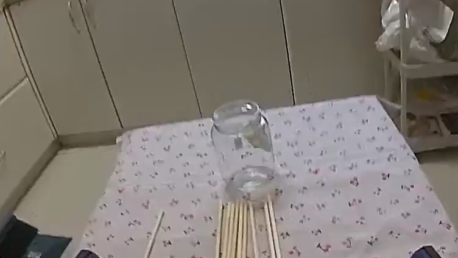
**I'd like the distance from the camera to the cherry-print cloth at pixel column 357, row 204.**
Roughly 495 mm

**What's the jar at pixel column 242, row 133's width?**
Roughly 79 mm

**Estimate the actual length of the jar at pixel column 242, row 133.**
Roughly 143 mm

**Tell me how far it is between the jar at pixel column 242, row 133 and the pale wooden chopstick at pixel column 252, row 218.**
Roughly 117 mm

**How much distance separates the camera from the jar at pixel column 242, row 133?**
Roughly 505 mm

